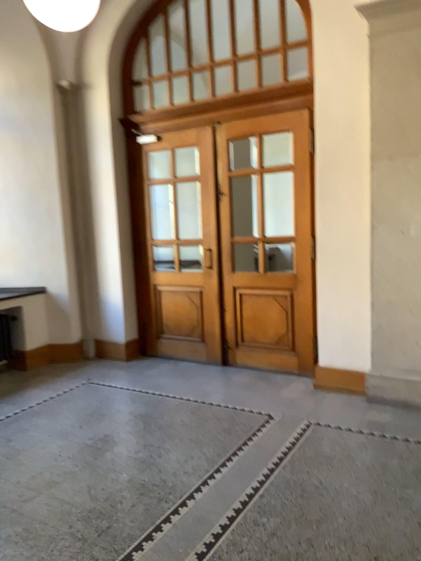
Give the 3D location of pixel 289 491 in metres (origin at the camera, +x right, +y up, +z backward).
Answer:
(0.47, -1.26, -2.74)

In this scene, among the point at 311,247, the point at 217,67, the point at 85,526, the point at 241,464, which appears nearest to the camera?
the point at 85,526

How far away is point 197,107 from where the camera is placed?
499 centimetres

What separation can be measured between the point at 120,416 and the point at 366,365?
2165 mm

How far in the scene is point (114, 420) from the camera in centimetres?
381

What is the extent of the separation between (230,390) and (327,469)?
156 centimetres

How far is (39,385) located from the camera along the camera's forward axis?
469cm

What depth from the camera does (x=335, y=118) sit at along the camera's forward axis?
13.4ft

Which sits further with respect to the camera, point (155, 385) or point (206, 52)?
point (206, 52)

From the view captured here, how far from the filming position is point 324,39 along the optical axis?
4.04m

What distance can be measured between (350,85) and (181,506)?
11.3 ft

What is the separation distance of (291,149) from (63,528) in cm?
362

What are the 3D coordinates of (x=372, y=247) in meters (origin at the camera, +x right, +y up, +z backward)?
(1.38, 0.23, -3.96)

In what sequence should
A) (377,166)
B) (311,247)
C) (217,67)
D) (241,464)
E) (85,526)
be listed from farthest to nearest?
(217,67) > (311,247) > (377,166) > (241,464) > (85,526)

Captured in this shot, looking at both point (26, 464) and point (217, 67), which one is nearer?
point (26, 464)

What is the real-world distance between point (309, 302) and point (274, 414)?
1294 mm

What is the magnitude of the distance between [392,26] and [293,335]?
2872 millimetres

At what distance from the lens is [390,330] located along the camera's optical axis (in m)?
3.94

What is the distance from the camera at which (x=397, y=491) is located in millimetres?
2676

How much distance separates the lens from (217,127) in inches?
193

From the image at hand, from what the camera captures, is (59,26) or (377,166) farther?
(377,166)

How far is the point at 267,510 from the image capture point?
8.44ft

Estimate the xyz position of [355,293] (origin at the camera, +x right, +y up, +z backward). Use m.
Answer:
(1.30, -0.17, -4.18)
